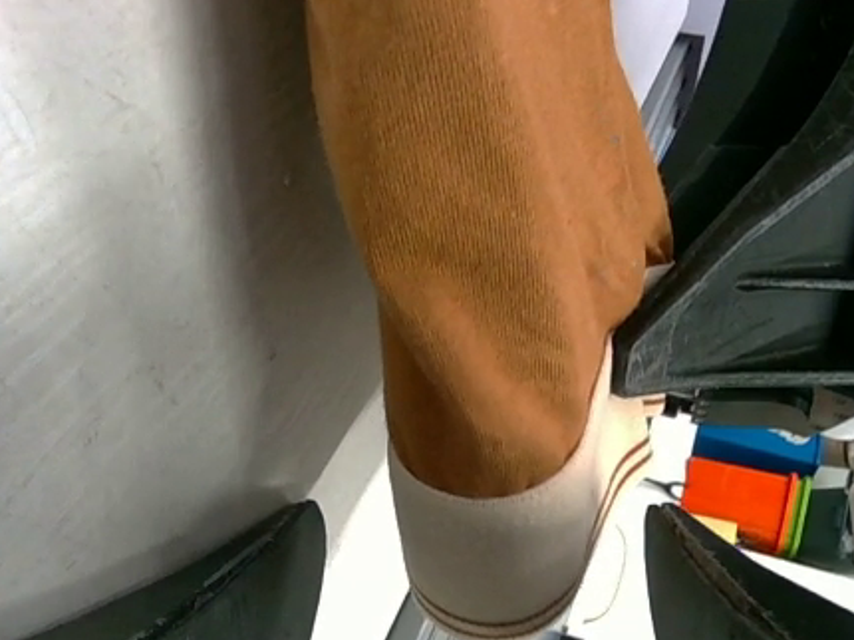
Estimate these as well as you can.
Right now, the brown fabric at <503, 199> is 70 millimeters from the gripper tips.
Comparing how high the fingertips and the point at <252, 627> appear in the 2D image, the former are higher.
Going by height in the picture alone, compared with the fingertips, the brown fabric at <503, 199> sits higher.
